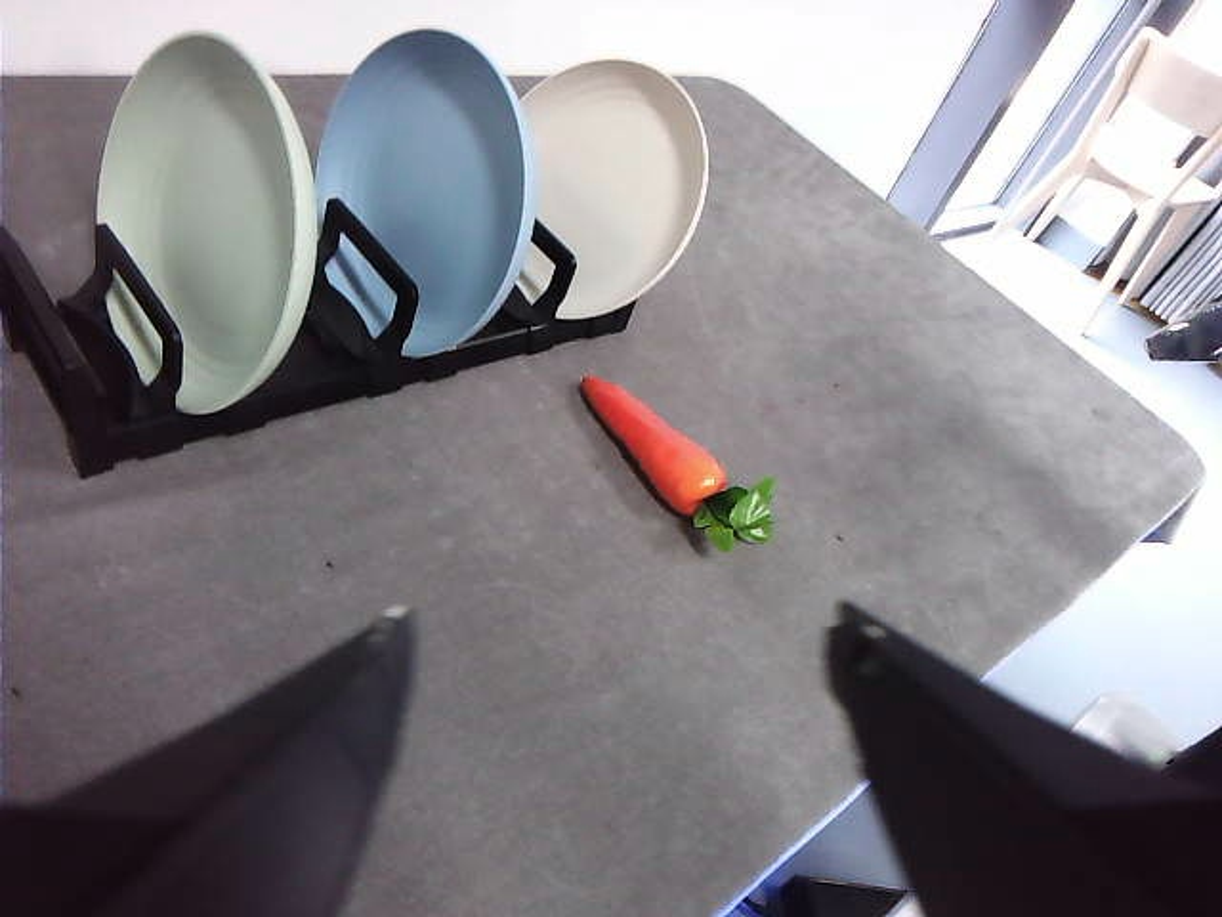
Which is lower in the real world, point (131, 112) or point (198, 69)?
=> Point (131, 112)
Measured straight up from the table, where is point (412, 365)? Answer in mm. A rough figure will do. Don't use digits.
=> Eighteen millimetres
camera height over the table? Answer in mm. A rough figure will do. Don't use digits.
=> Three hundred ninety-nine millimetres
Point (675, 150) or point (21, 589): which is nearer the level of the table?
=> Point (21, 589)
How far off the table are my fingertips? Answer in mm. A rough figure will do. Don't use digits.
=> Two hundred ninety-three millimetres
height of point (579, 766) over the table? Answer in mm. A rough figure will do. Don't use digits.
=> Zero millimetres
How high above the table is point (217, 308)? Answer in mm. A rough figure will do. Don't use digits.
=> Fifty-seven millimetres
